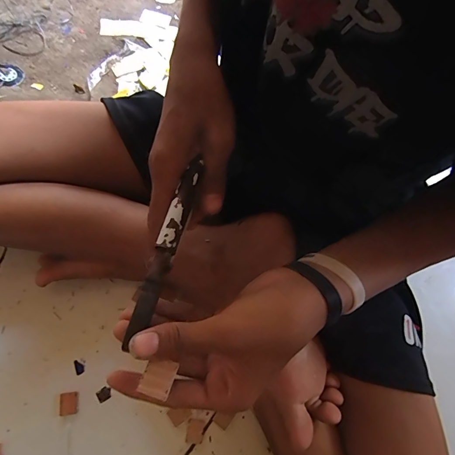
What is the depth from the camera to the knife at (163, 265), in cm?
25.4
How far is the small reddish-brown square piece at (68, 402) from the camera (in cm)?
39.8
